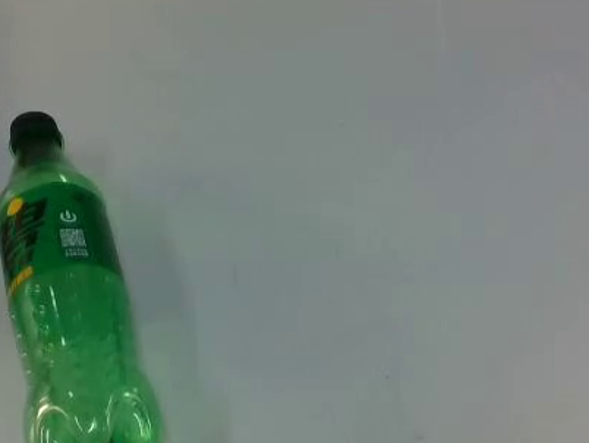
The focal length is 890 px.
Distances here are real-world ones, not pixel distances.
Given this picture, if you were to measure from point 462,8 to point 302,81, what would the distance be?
146 mm

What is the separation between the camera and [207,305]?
0.493 m

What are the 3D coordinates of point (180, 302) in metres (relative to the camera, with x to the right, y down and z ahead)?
(-0.063, 0.045, 0.494)

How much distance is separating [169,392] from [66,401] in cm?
7.4

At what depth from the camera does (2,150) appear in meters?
0.574

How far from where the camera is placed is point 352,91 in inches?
24.54

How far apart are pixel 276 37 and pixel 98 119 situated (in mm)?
149

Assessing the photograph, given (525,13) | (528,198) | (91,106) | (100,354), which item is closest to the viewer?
(100,354)

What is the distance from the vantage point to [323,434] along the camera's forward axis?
440 millimetres

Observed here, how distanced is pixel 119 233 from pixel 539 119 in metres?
0.284

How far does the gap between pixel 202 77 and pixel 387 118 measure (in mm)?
132

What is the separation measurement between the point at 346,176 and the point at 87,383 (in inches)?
9.26

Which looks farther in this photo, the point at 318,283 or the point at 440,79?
the point at 440,79

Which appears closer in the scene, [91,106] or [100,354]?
[100,354]

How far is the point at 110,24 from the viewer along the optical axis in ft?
2.196

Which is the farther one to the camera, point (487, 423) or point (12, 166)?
point (12, 166)

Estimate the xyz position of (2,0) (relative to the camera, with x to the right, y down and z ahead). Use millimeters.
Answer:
(-224, -169, 687)

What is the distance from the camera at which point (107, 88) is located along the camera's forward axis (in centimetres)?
62.0

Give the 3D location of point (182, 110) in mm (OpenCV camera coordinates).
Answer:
(-76, -75, 606)

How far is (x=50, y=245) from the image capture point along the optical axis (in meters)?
0.441

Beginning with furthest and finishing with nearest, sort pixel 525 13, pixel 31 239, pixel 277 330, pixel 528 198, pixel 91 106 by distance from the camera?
pixel 525 13
pixel 91 106
pixel 528 198
pixel 277 330
pixel 31 239

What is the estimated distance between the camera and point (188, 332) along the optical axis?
0.480 m

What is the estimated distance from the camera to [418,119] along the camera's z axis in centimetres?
60.5
